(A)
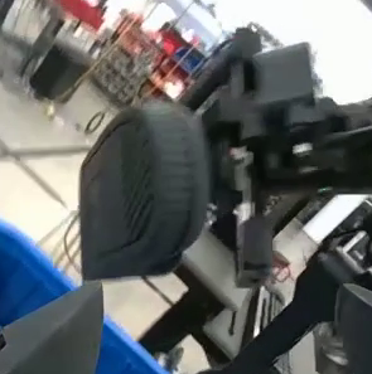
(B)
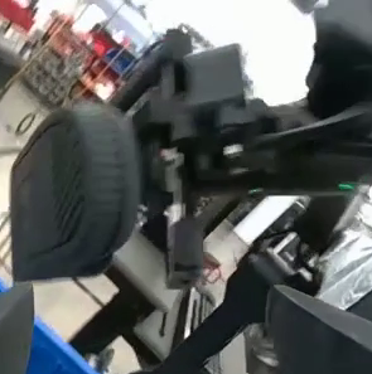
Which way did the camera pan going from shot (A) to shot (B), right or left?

right

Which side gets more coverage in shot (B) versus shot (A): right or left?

right

